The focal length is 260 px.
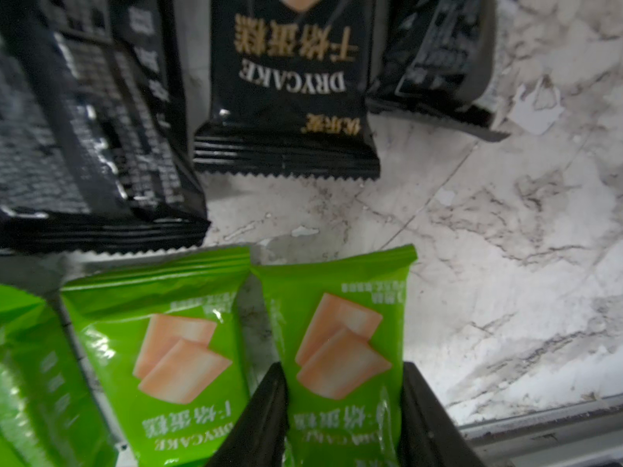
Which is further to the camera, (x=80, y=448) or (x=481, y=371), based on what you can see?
(x=481, y=371)

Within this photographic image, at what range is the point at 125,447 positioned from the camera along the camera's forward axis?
0.114m

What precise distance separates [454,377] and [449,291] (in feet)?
0.159

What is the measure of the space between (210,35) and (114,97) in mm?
27

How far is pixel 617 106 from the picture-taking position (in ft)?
0.326

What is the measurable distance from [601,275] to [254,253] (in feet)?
0.579

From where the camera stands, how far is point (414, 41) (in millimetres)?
67

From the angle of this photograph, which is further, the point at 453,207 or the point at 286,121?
the point at 453,207

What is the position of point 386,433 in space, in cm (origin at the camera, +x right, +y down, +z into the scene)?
(2.3, 5.5, 7.6)

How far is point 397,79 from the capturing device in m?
0.068

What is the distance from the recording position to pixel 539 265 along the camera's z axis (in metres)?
0.117

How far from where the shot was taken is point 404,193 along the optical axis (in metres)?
0.099

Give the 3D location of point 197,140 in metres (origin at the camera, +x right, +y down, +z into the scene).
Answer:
(-0.031, -0.024, 0.077)

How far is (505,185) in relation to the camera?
0.340 ft

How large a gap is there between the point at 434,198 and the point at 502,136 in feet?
0.098

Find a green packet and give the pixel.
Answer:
(342, 315)

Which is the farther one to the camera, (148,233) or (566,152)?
(566,152)

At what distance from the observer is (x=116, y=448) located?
0.371 feet
